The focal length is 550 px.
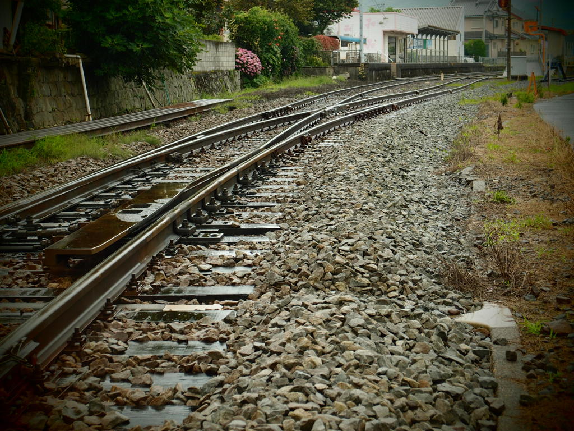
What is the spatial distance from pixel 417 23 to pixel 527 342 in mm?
62170

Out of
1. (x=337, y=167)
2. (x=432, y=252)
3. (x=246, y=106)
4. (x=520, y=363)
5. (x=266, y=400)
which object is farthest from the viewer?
(x=246, y=106)

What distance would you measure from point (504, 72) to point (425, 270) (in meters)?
43.7

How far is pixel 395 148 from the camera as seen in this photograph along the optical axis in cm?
984

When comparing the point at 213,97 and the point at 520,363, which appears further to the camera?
the point at 213,97

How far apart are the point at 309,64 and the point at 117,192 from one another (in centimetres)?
3160

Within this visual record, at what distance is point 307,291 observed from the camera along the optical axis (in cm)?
397

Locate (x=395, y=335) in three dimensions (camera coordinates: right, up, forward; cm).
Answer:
(67, -74, 339)

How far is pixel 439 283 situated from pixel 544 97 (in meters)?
19.1

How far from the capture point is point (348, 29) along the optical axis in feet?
176

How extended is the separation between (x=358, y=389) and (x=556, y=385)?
107 centimetres

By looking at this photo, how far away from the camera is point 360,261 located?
4336mm

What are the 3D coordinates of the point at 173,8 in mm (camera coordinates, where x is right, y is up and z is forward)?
(-3070, 5587, 14859)

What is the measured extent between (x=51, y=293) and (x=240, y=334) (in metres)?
1.54

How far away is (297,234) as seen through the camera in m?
5.14

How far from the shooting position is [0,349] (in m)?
2.85

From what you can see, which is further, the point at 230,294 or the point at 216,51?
the point at 216,51

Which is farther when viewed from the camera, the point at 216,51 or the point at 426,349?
the point at 216,51

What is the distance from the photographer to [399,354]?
317 centimetres

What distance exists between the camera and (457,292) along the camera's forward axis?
167 inches

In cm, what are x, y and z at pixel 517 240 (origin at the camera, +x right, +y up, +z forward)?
(228, -25, 543)

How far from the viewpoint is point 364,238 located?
480 cm

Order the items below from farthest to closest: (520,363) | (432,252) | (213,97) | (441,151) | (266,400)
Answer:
(213,97)
(441,151)
(432,252)
(520,363)
(266,400)
